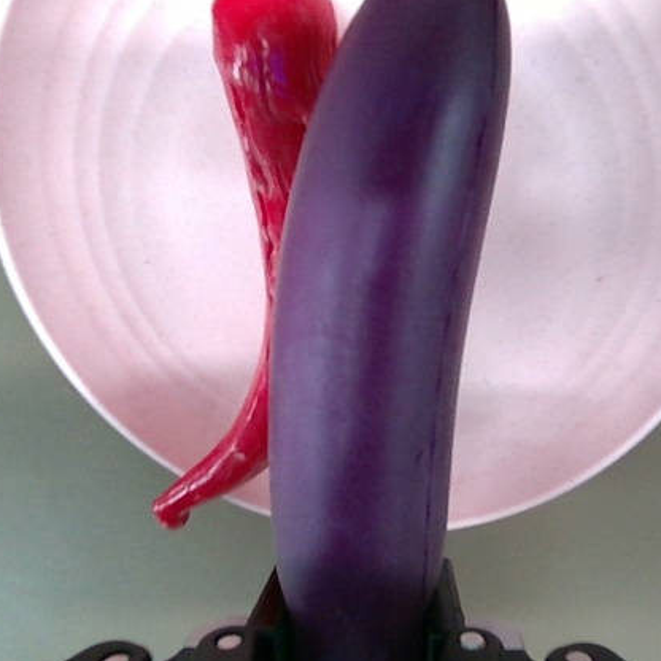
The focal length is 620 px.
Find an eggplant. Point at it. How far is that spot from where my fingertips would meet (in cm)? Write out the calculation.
Where the fingertips would meet: at (363, 592), depth ~ 16.4 cm
Eggplant: at (394, 177), depth ~ 8.8 cm
Ahead = object depth - fingertip depth = 8.8 - 16.4 = -7.6 cm
Right of the fingertips ~ 0.9 cm
Down from the fingertips ~ -8.8 cm
Total distance = sqrt(ahead**2 + right**2 + down**2) = sqrt((-7.6)**2 + 0.9**2 + (-8.8)**2) = 11.7 cm
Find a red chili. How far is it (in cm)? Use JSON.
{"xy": [275, 26], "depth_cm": 12.8}
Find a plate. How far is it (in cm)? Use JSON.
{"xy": [617, 253], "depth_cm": 17.1}
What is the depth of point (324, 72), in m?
0.136
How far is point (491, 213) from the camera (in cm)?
17.1
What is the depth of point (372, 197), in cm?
8.9
